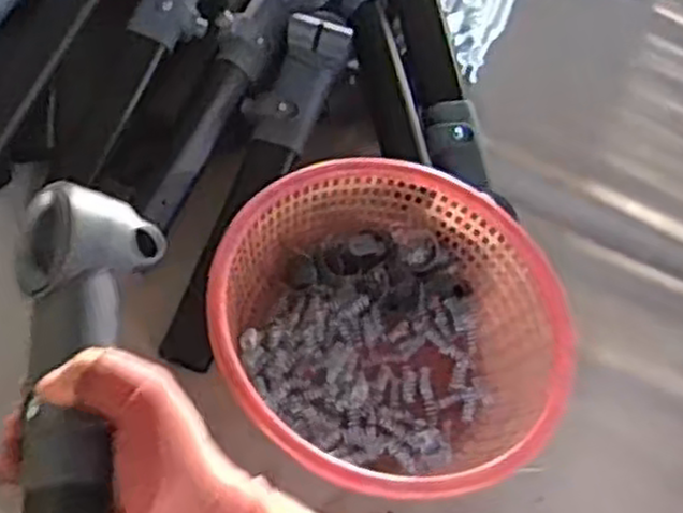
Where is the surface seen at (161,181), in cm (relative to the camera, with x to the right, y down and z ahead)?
(-17.6, -7.3, 78.9)

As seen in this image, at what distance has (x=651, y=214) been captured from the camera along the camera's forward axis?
97.4cm

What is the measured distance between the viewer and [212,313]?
2.274 feet

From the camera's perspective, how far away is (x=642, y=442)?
0.81 meters

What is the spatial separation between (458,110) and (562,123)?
17.4 cm

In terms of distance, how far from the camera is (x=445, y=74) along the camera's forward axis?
0.90m

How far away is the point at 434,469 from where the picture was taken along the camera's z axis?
75.0cm

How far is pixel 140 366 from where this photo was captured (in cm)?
40.2

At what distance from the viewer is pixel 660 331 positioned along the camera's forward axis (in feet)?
2.89

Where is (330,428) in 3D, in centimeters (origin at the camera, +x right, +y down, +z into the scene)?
(-1.6, 14.8, 74.9)

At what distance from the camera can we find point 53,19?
0.80 metres

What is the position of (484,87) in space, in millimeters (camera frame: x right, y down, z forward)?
(157, -197, 998)

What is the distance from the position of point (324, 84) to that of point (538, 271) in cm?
27.7

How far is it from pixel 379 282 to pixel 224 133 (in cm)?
21.5

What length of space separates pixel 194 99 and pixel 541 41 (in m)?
0.40

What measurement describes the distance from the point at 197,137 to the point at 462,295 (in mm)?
298

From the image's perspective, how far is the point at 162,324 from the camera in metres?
0.77

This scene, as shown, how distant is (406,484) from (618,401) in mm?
259
